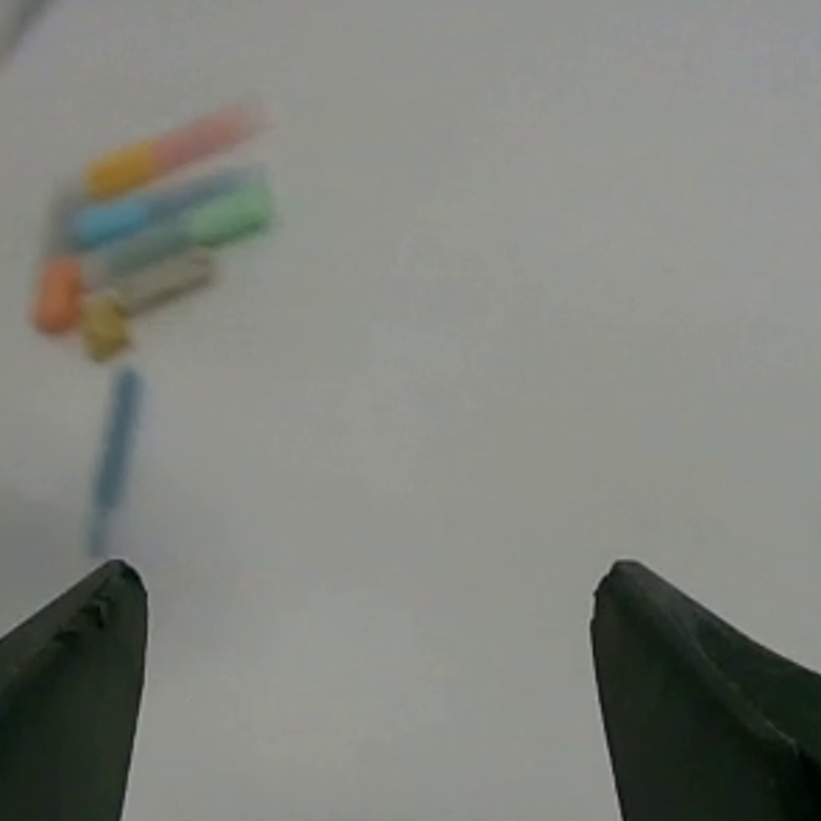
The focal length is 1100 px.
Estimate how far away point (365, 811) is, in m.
0.40
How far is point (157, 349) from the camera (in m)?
0.57
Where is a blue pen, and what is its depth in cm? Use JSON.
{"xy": [126, 391], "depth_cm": 55.9}
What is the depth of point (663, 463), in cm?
43.5
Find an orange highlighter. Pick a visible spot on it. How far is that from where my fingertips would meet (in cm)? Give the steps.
Where the fingertips would meet: pixel (369, 591), depth ≈ 14.9 cm
Orange highlighter: pixel (137, 162), depth ≈ 64.1 cm
Ahead = object depth - fingertip depth = 64.1 - 14.9 = 49.2 cm
Right of the fingertips ≈ -14.2 cm
Down from the fingertips ≈ -17.4 cm
Total distance = √(ahead² + right² + down²) = √(49.2² + (-14.2)² + (-17.4)²) = 54.1 cm
